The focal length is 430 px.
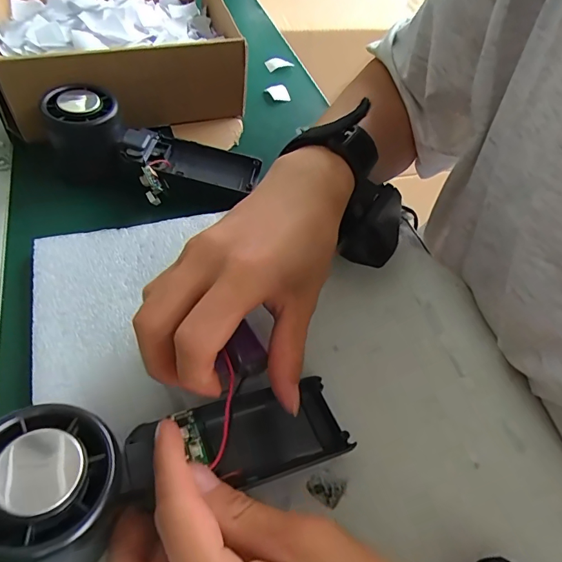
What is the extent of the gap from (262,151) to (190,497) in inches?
12.29

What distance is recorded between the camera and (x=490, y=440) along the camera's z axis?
0.239 m

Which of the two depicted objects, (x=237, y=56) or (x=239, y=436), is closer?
(x=239, y=436)

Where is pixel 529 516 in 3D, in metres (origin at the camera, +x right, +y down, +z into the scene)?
(0.119, 0.113, 0.218)

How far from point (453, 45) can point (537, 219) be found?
0.425ft

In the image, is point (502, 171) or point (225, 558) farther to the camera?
point (502, 171)

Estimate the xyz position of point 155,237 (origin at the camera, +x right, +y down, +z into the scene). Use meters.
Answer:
(-0.088, -0.030, 0.292)

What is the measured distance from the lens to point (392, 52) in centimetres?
33.9

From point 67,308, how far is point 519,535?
26.5 cm

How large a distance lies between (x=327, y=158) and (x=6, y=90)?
0.258 m

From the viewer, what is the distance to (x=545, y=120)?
212mm

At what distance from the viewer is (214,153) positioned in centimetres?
34.3

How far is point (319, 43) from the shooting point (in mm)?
691

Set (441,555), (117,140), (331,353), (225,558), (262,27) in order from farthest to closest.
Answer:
(262,27) > (117,140) > (331,353) > (441,555) > (225,558)

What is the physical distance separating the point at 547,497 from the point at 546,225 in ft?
0.440

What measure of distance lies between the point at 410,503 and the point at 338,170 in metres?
0.178

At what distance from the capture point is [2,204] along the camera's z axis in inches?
12.06

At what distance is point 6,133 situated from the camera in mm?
338

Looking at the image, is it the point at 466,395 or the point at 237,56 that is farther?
the point at 237,56

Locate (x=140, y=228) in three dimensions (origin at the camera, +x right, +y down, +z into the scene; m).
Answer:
(-0.099, -0.037, 0.295)

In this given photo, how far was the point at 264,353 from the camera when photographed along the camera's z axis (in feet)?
0.703

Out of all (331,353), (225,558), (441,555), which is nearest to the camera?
(225,558)

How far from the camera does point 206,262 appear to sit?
190 millimetres
